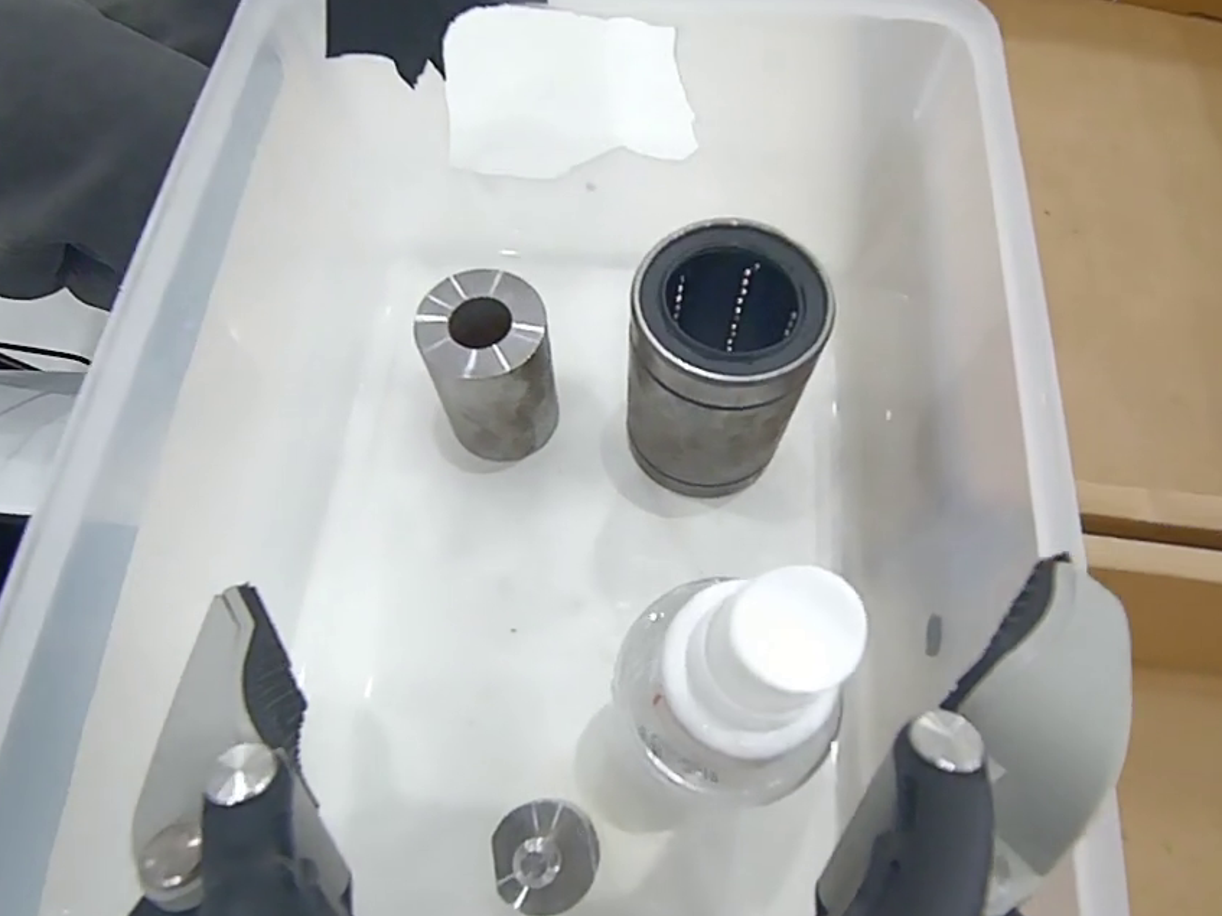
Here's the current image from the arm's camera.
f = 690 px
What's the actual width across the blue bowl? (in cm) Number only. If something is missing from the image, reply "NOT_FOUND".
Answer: NOT_FOUND
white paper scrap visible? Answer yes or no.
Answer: yes
